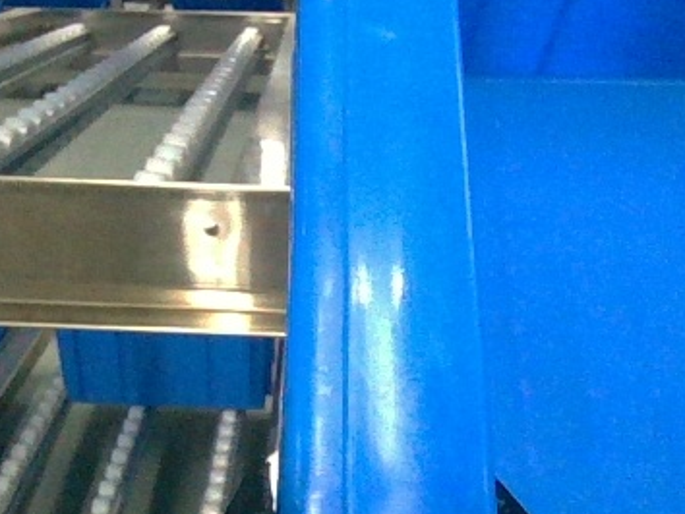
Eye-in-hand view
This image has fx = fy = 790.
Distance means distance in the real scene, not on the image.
The distance from the point at (569, 362) to the point at (540, 418) is two centimetres.
The point at (656, 350) has a depth from the camera of twenty-six centimetres.
In camera coordinates, the point at (519, 236) has a depth of twenty-seven centimetres.
The point at (310, 24) sits eleven centimetres from the camera.
Measured in 3D, the distance from the point at (519, 236) to the point at (310, 24) is eighteen centimetres.
